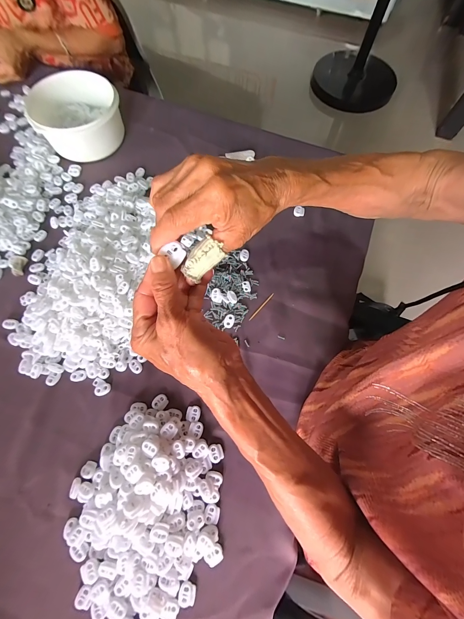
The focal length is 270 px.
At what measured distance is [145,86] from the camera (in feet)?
2.861

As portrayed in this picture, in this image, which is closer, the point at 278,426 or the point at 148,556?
the point at 278,426

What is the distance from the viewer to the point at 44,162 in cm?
50.6

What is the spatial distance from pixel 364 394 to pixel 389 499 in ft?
0.320

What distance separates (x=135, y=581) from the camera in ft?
0.993

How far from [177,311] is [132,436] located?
0.236m

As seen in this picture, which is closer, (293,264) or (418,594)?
(418,594)

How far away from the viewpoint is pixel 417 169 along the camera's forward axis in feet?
0.917

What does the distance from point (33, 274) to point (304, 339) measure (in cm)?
45.3

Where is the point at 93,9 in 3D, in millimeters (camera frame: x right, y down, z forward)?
(-294, -633, 565)

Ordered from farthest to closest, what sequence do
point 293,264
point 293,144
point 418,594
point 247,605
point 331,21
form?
1. point 331,21
2. point 293,144
3. point 293,264
4. point 247,605
5. point 418,594

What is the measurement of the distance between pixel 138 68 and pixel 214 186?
3.116 feet

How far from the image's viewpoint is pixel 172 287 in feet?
0.676

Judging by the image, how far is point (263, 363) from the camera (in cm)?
40.9

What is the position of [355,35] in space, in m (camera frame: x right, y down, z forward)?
(0.686, -1.516, 1.483)

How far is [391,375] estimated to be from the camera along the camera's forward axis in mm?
266

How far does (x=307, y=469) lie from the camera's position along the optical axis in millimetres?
236

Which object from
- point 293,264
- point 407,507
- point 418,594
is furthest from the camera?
point 293,264

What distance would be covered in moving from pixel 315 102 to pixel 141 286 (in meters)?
1.633

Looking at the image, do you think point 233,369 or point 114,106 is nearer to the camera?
point 233,369

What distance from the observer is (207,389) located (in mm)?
202

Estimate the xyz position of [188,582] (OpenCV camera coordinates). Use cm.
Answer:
(-5.1, 32.0, 31.4)

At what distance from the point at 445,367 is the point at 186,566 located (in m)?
0.354
